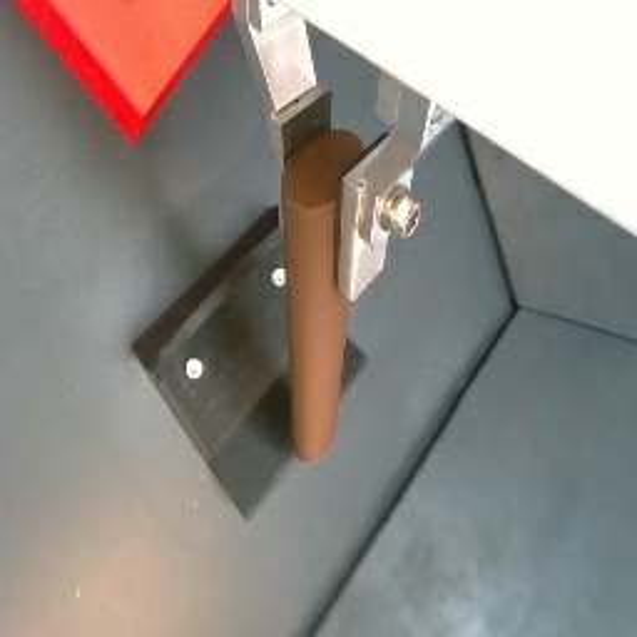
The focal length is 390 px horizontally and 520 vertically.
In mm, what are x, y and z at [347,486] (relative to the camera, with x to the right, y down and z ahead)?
(31, 108, 331)

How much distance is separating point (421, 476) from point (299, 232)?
0.936 ft

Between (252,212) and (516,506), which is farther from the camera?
(516,506)

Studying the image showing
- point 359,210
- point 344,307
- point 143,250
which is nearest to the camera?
point 359,210

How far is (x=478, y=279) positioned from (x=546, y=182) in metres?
0.09

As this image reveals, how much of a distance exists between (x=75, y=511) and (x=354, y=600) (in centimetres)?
21.8

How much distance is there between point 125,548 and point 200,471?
56 millimetres

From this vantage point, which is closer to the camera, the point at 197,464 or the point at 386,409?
the point at 197,464

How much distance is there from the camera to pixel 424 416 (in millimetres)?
376

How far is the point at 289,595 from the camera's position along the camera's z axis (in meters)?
0.31

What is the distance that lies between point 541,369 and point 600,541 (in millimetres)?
125

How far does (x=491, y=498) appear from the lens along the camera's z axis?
0.35m

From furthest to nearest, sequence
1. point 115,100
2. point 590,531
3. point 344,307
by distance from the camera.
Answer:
1. point 590,531
2. point 115,100
3. point 344,307

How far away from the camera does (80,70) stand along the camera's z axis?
0.668 feet

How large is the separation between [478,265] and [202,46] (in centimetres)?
30.7

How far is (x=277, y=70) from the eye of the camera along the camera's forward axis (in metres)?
0.12

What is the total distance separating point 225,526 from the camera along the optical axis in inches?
10.90

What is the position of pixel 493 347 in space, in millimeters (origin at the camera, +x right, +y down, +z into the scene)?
(201, 24, 426)

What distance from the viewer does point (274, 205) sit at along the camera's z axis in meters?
0.28

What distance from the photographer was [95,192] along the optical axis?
225 millimetres

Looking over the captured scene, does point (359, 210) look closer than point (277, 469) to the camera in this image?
Yes

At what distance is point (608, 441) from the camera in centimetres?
37.3

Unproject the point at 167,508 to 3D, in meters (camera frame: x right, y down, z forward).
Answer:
(-0.095, 0.095, 0.255)
